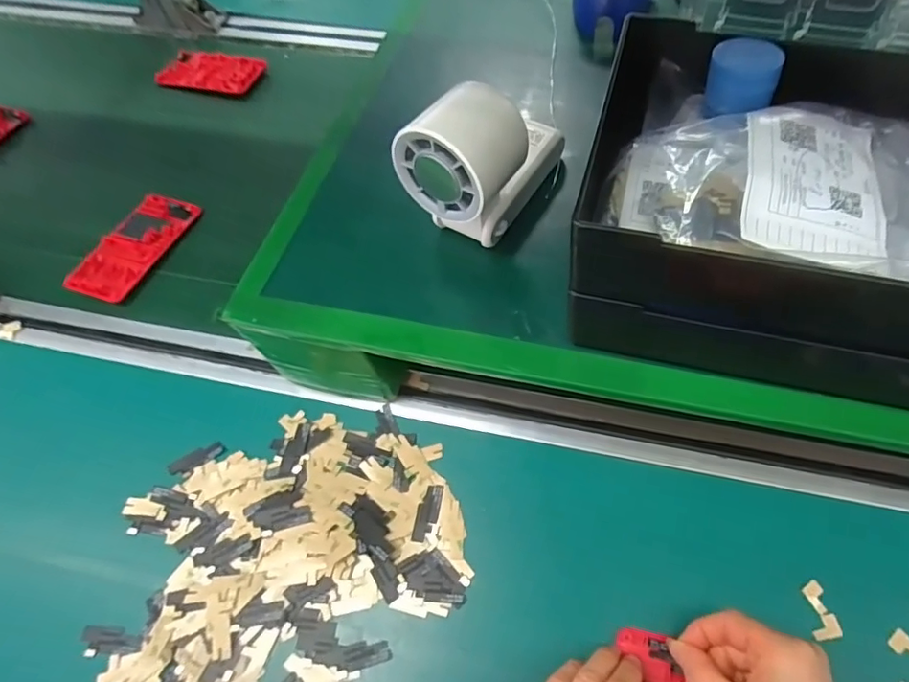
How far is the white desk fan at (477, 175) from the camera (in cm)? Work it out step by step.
Edge pixels: (516, 106), (431, 218)
True size ≈ 9.0 cm
Size in pixels = √((516 - 431)² + (218 - 106)²) = 141 px
Focal length ≈ 540 px
Distance = focal length · true size / size in pixels = 540 · 9.0 / 141 = 34.5 cm
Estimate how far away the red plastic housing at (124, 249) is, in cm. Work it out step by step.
Edge pixels: (179, 200), (88, 296)
True size ≈ 12.6 cm
Size in pixels = √((179 - 88)² + (296 - 200)²) = 132 px
Distance = focal length · true size / size in pixels = 540 · 12.6 / 132 = 51.5 cm
